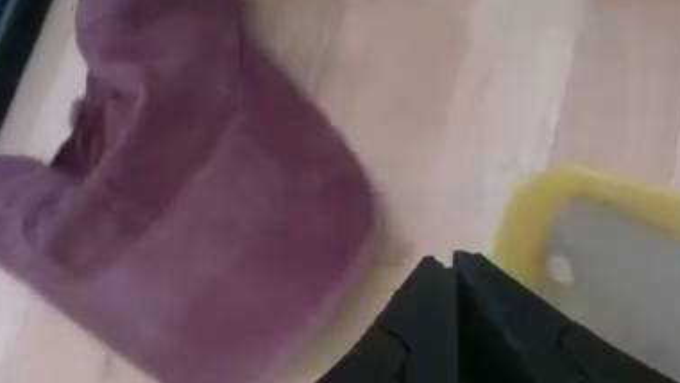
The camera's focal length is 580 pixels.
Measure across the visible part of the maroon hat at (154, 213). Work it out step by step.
Actual size ≈ 14.2 cm
Endpoints: (73, 318), (273, 63)
Size in the image = √((273 − 73)² + (318 − 63)²) = 324 px
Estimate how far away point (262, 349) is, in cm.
22.8
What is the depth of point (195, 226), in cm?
22.9
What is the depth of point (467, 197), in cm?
24.8
